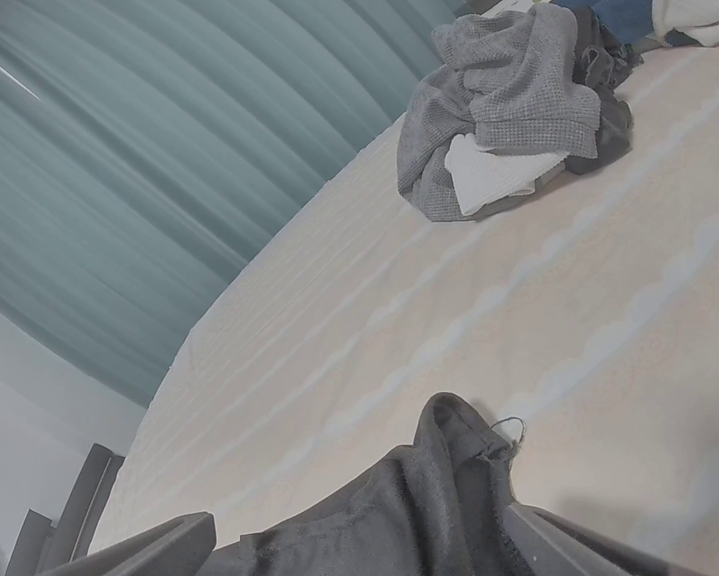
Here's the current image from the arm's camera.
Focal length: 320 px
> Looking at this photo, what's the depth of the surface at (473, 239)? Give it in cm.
25.3
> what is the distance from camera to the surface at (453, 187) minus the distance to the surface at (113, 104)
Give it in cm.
-86.4
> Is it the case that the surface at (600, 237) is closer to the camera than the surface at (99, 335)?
Yes
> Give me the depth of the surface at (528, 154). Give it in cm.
21.3
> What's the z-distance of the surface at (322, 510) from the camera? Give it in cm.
15.5
